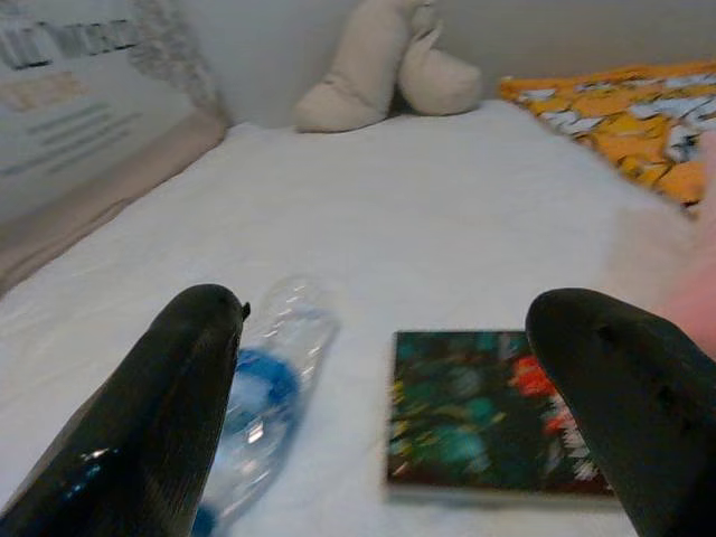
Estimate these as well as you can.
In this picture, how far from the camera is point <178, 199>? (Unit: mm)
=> Point <178, 199> sits about 836 millimeters away.
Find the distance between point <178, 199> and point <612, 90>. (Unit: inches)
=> About 40.4 inches apart.
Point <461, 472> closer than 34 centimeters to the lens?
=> yes
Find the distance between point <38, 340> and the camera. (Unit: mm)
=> Point <38, 340> sits about 482 millimeters away.
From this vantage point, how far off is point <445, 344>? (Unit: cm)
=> 37.4 centimeters or so.
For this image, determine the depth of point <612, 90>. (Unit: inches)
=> That's 43.2 inches.
